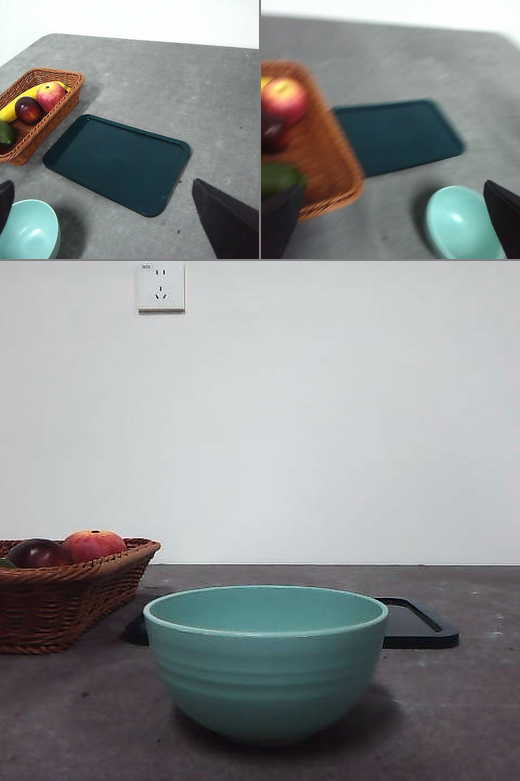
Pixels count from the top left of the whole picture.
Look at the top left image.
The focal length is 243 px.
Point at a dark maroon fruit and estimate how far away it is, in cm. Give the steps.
Pixel: (28, 110)
Edges: (17, 118), (38, 103)
Span in pixels = √((38 - 17)² + (118 - 103)²) = 26 px
True span ≈ 5.9 cm
Depth = focal length × true span / span in pixels = 243 × 5.9 / 26 = 55.1 cm
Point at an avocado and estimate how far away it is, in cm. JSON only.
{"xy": [1, 132], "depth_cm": 54.5}
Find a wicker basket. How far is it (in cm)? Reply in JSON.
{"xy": [65, 107], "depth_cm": 58.6}
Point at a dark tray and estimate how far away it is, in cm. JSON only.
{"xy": [117, 162], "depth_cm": 47.2}
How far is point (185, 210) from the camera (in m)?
0.38
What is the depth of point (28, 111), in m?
0.57
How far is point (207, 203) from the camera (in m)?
0.10
